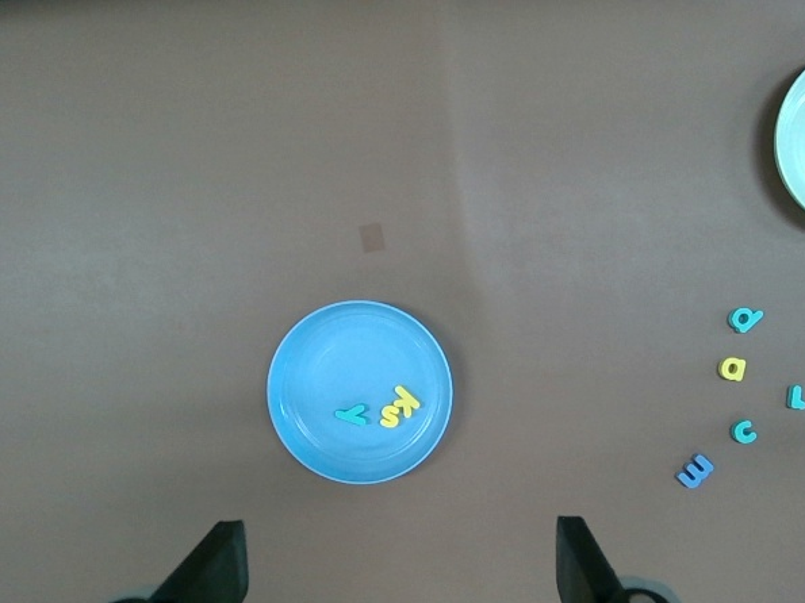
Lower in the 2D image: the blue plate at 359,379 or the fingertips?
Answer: the fingertips
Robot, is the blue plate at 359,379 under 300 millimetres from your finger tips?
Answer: no
